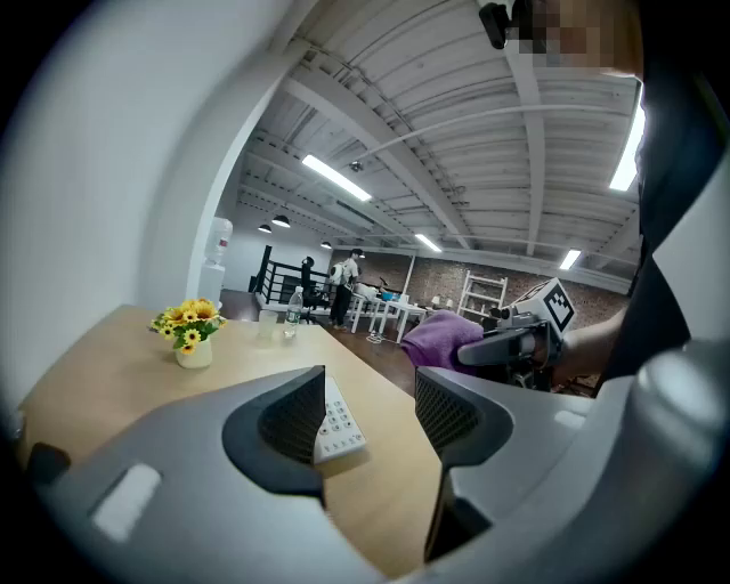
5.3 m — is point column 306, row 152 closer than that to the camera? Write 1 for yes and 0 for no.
1
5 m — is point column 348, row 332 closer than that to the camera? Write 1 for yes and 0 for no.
1
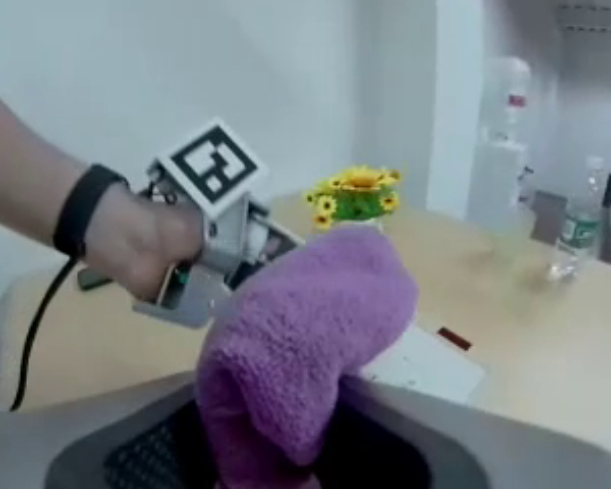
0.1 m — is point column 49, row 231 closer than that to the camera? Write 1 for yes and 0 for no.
0
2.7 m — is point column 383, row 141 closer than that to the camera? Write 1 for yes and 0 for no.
1
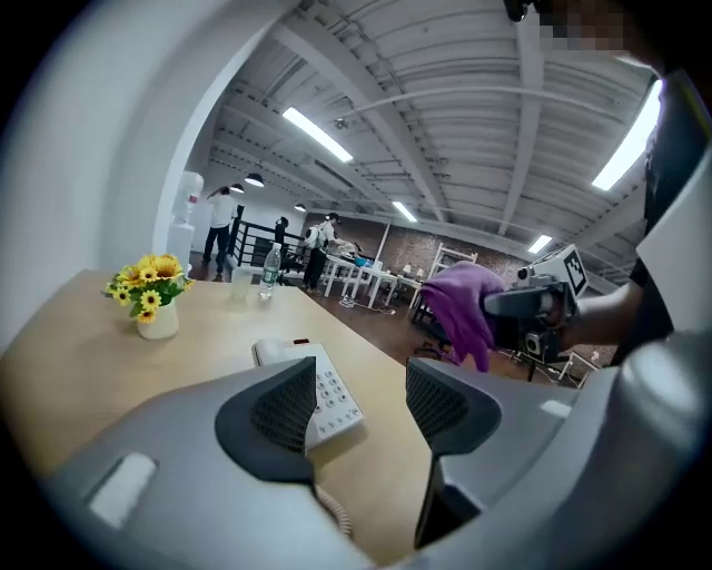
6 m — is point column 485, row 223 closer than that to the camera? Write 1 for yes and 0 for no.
1
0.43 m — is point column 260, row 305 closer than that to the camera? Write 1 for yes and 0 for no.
0
